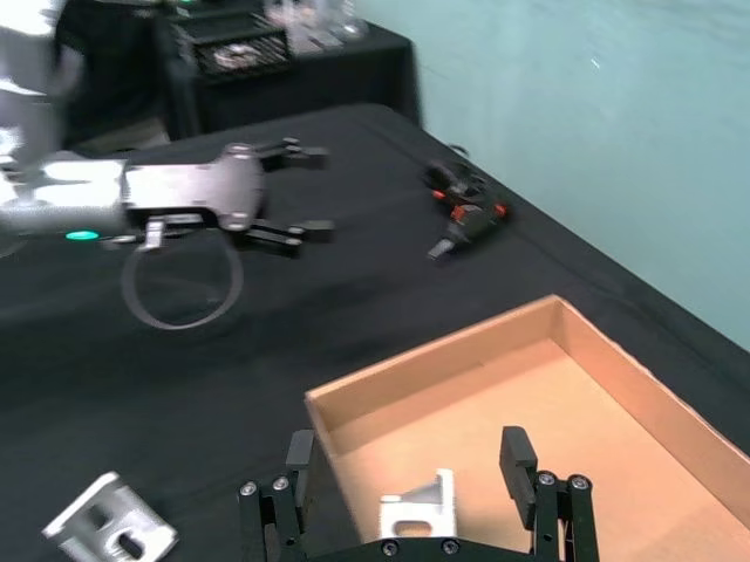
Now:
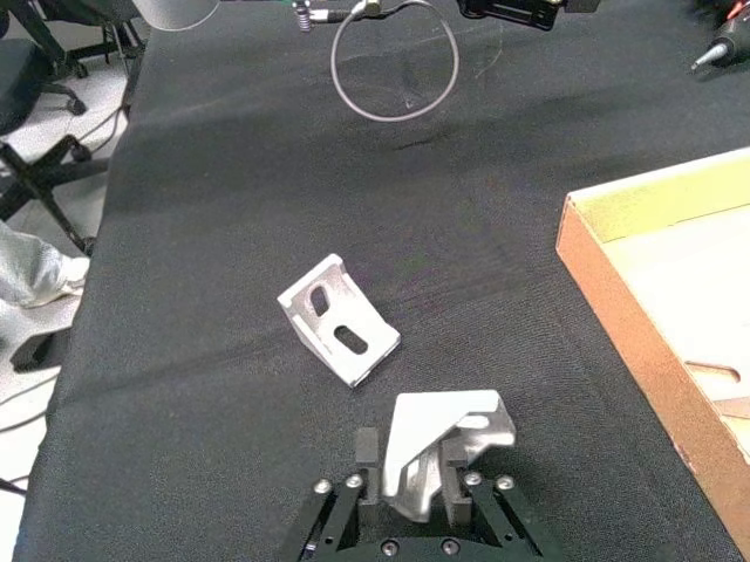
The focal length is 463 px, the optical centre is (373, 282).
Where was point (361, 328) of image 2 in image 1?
[137, 535]
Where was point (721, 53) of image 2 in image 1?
[450, 246]
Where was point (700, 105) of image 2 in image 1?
[435, 288]
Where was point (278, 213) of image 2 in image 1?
[80, 418]
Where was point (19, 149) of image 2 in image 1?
out of view
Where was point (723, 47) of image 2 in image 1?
[450, 242]
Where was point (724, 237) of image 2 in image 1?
[442, 402]
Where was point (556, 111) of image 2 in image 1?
[332, 298]
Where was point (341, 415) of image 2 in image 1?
out of view
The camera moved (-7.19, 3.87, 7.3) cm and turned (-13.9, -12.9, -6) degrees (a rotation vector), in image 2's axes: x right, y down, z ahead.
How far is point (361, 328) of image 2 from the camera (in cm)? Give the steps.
Match in image 1: (137, 535)
Lens distortion: small
Without the rotation = (137, 535) rotated by (13.9, 12.9, 6) degrees = (255, 374)
Shift in x = 255 − 361 = -106 px
Pixels from centre = 255 − 373 = -118 px
Depth = (focal length × move right − pixels from centre × move ahead) / shift = (463 × (-7.19) − (-118) × 7.3) / (-106) = (-3328.97 − (-861.4)) / (-106) = -2467.57 / (-106) = 23.3 cm
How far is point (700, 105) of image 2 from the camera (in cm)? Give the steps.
Match in image 1: (435, 288)
Lens distortion: small
Without the rotation = (435, 288) rotated by (13.9, 12.9, 6) degrees = (555, 183)
Shift in x = 555 − 700 = -145 px
Pixels from centre = 555 − 373 = 182 px
Depth = (focal length × move right − pixels from centre × move ahead) / shift = (463 × (-7.19) − 182 × 7.3) / (-145) = (-3328.97 − 1328.6) / (-145) = -4657.57 / (-145) = 32.1 cm
